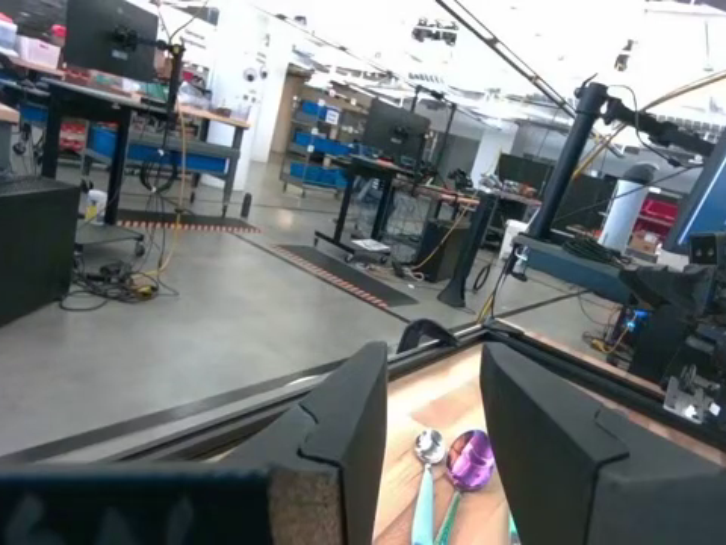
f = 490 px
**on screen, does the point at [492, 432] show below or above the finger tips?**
below

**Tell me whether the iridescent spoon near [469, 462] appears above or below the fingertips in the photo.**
below

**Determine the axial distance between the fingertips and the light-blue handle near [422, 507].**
19.9 centimetres

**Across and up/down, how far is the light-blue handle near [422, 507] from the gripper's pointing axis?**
right: 1.3 centimetres and down: 24.2 centimetres

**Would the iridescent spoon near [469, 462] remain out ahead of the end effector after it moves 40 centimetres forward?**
no

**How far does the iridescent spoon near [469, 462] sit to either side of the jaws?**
right: 5.9 centimetres

